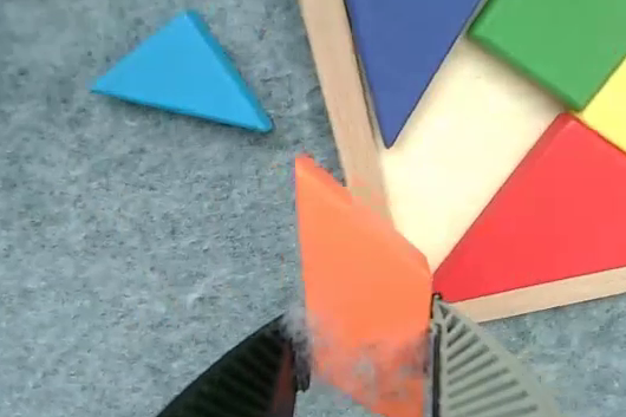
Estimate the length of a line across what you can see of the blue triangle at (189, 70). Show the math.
Physical size: about 2.4 cm
Edges: (179, 114), (201, 18)
Apparent size = sqrt((201 - 179)^2 + (114 - 18)^2) = 98 px
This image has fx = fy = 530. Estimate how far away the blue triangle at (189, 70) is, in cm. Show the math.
Distance from the camera = focal length * physical size / apparent size = 530 * 2.4 / 98 = 13.0 cm
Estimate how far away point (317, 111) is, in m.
0.147
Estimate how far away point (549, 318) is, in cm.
17.8
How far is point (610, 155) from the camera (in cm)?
14.2
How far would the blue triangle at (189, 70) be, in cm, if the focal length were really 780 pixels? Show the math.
Distance from the camera = focal length * physical size / apparent size = 780 * 2.4 / 98 = 19.1 cm
